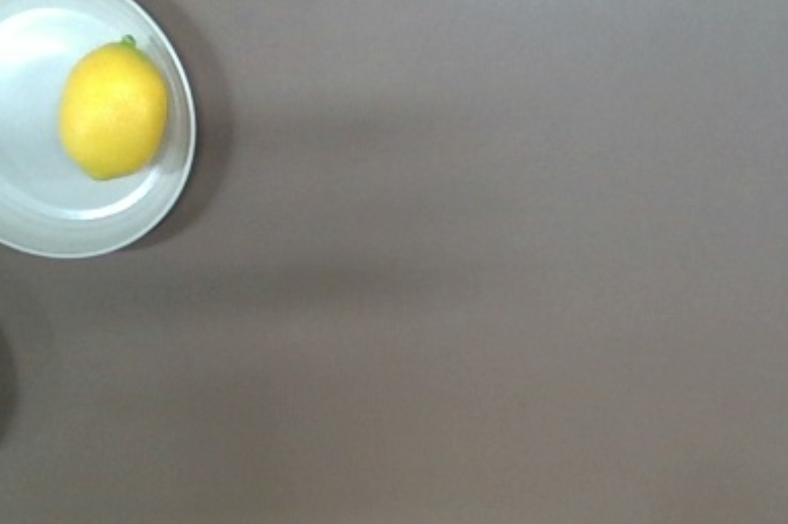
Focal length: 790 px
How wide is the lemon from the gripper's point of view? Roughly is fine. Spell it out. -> Seven centimetres.
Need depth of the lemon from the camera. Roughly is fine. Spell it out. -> Forty-eight centimetres.
